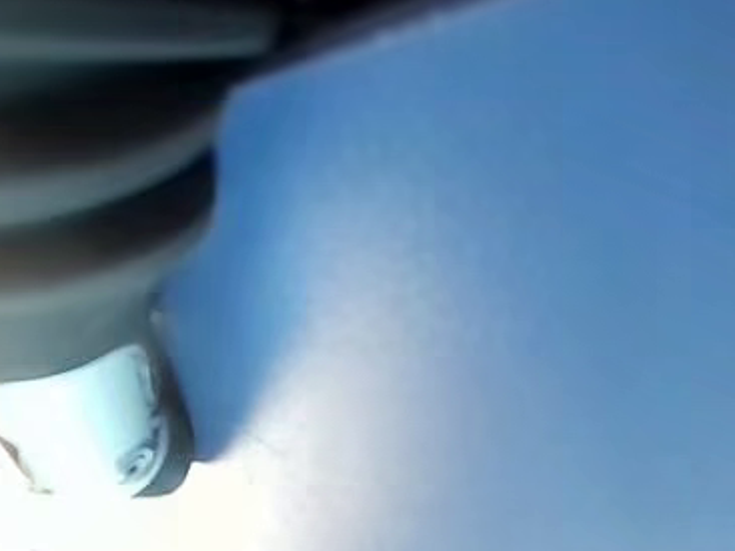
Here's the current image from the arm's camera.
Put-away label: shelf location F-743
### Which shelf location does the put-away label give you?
The label gives shelf location F-743.

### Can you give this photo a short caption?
Dark gripper against a blurry blue surface

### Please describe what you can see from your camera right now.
A dark, ridged part with a bright, pale section near its tip comes in from the left, and it's probably part of my gripper. Behind it is a smooth blue expanse with a whitish glare towards the bottom. The picture is blurry and I can't make out any other separate objects.

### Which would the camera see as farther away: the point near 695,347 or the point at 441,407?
the point at 441,407

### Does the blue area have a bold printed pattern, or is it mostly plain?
It's mostly plain, with soft changes in shade and a pale, washed-out glare.

